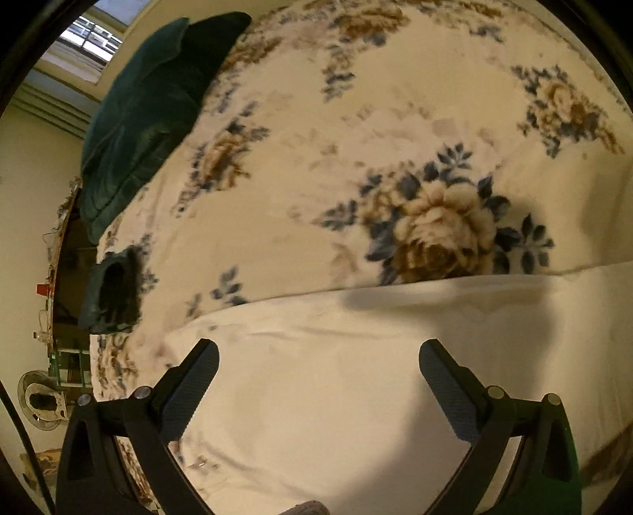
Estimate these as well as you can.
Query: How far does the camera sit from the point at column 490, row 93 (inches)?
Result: Its depth is about 6.3 inches.
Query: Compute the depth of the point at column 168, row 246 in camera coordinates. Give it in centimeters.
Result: Somewhere near 32.5 centimeters.
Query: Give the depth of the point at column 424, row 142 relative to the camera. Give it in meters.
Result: Maybe 0.186 meters.
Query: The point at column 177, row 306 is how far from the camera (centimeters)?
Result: It's about 28.2 centimeters away.
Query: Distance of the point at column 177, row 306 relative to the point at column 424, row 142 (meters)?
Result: Somewhere around 0.345 meters.
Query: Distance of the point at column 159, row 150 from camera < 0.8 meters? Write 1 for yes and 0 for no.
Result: 1
